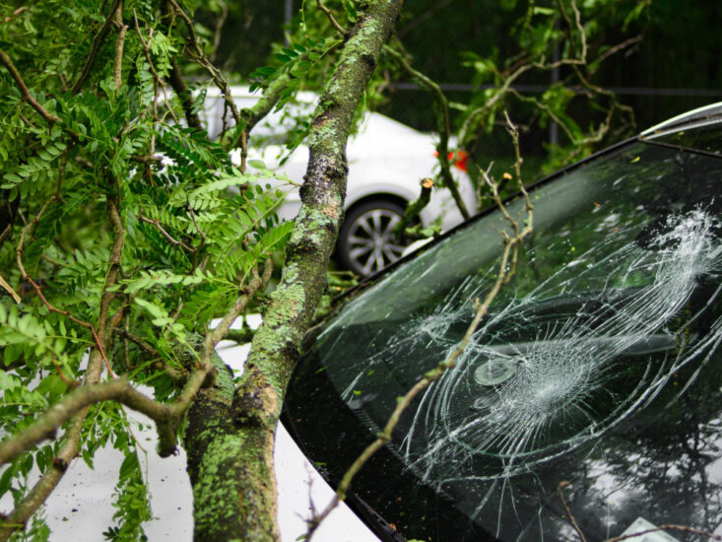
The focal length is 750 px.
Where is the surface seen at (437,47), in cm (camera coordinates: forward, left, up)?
(1057, -108, 314)

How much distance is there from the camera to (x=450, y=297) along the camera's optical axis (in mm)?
1844

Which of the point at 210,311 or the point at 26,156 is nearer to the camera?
the point at 210,311

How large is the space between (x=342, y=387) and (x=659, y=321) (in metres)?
0.67

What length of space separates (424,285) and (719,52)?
400 inches

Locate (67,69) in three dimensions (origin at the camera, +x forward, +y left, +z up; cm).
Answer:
(225, 87, 60)

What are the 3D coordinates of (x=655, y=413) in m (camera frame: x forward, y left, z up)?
(1.28, -0.51, -0.24)

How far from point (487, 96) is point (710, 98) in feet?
24.6

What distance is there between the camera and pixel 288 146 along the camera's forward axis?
6.20 feet

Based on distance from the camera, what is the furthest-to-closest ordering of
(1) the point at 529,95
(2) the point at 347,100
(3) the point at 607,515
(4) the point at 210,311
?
(1) the point at 529,95, (2) the point at 347,100, (4) the point at 210,311, (3) the point at 607,515

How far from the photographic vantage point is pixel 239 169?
168cm

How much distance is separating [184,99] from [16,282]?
95 cm

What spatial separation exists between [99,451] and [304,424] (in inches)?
17.2

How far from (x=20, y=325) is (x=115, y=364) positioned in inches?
31.3

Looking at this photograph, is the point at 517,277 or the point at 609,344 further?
the point at 517,277

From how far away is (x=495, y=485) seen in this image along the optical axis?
50.5 inches

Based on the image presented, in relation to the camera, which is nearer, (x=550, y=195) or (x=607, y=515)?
(x=607, y=515)

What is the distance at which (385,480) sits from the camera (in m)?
1.36

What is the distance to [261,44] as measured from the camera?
1008 cm

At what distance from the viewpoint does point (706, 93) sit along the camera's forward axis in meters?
9.81

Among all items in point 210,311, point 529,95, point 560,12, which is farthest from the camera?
point 529,95

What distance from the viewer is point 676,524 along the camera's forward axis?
1.13 m

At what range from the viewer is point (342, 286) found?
10.7 feet
